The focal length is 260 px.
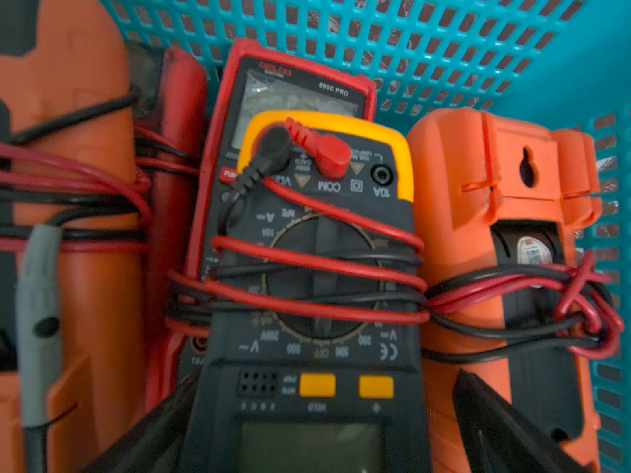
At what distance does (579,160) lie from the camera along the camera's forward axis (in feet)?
0.354

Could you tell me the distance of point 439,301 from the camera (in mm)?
96

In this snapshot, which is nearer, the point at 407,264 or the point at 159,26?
the point at 407,264

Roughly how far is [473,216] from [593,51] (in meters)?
0.117

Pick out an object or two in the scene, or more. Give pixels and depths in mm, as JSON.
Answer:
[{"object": "multimeter", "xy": [313, 287], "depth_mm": 80}]

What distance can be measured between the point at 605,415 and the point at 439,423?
0.092 meters

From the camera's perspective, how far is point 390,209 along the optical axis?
0.293 ft

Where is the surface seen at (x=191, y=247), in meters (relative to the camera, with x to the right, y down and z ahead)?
(-0.055, 0.005, 0.123)

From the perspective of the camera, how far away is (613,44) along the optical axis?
11.7 centimetres

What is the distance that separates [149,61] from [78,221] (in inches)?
3.45

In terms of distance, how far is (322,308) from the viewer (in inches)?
2.97

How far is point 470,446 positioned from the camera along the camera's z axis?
3.22 inches

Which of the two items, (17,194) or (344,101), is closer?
(17,194)

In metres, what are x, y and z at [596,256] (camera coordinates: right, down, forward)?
(0.143, 0.009, 0.125)

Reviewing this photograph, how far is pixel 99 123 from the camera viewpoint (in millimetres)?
98

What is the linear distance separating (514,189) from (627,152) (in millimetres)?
74

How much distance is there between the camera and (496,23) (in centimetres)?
12.1

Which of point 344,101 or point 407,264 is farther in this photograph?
point 344,101
